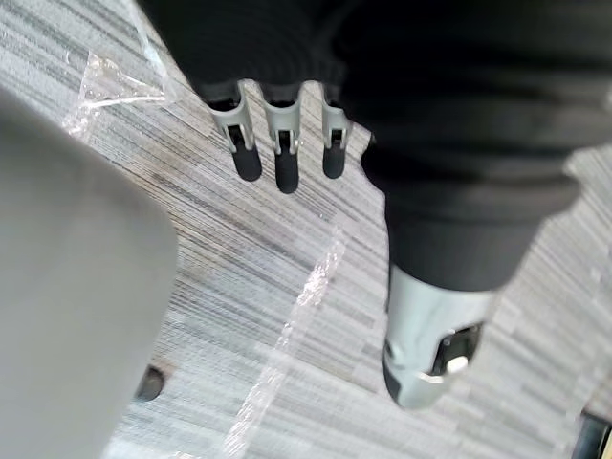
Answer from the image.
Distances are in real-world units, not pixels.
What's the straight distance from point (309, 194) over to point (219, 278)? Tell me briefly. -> ~0.252 m
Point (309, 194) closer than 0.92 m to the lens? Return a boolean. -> true
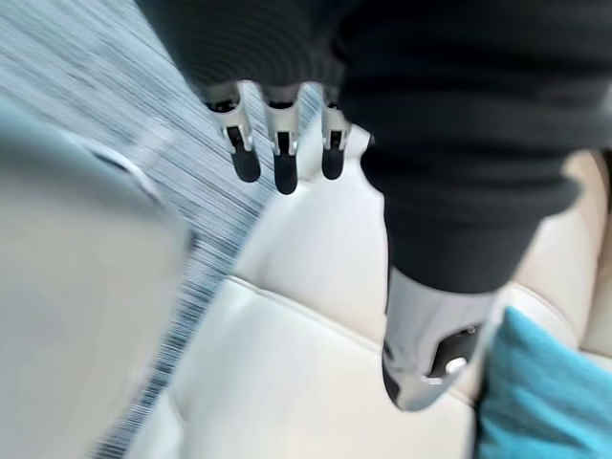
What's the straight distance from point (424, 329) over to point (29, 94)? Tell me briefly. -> ~0.666 m
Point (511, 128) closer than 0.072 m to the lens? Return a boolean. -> true
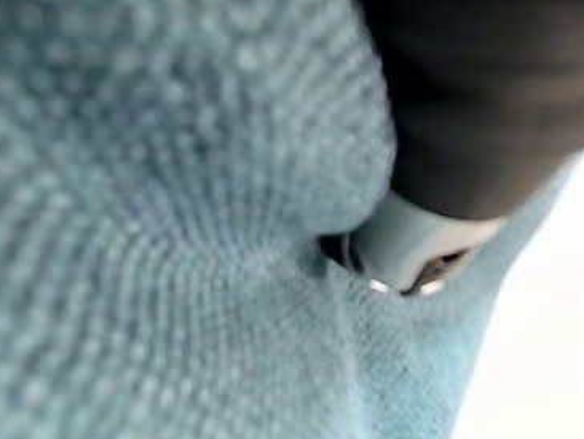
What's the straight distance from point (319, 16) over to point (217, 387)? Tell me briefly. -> ~0.052 m
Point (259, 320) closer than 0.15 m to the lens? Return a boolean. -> true
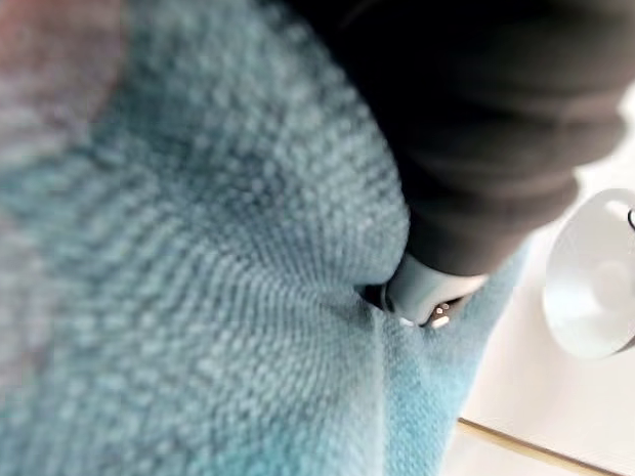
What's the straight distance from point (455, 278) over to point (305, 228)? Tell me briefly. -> ~0.043 m
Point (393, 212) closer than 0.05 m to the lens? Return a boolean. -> false
